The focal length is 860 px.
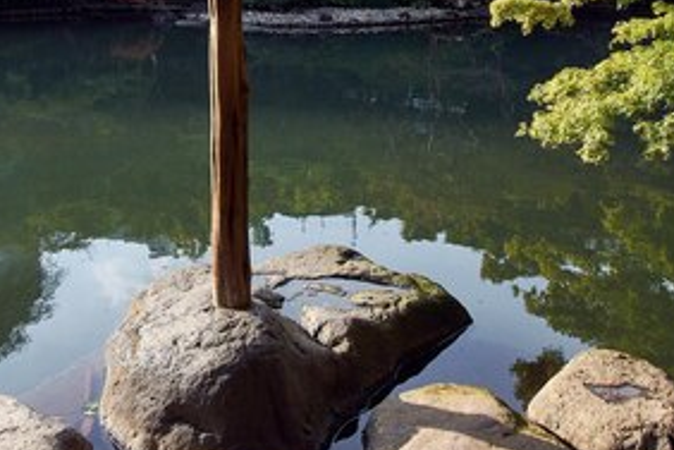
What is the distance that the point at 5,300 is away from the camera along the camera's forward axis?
19.0 feet

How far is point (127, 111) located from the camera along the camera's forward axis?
449 inches

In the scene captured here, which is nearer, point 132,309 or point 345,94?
point 132,309

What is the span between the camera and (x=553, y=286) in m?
6.04

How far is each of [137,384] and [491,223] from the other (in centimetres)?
410

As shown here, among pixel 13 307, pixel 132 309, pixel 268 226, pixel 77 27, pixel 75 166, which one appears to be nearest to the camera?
pixel 132 309

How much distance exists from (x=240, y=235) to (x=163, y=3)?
17.6 m

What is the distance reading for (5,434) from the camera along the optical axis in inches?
136

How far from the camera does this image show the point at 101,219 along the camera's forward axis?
7.52 metres

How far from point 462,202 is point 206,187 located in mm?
2450

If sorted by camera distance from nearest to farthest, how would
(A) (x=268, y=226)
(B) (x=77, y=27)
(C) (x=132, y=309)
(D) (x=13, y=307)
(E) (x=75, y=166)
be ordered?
(C) (x=132, y=309)
(D) (x=13, y=307)
(A) (x=268, y=226)
(E) (x=75, y=166)
(B) (x=77, y=27)

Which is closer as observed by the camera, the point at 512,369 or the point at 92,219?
the point at 512,369

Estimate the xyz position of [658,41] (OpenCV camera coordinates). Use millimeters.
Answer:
(1963, -1119, 5130)

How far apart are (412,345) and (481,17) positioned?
1692 centimetres

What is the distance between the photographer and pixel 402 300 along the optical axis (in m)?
4.89

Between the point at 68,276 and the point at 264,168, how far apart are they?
316cm

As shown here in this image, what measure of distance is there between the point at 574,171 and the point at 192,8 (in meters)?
13.9

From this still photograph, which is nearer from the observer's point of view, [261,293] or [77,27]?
[261,293]

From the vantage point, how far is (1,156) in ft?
30.8

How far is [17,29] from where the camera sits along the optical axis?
18.5m

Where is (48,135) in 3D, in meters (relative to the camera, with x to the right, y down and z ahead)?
(-3.46, -1.09, 10.26)

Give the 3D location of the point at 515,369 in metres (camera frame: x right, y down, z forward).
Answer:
(0.99, 0.79, 4.85)

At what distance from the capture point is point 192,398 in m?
3.76
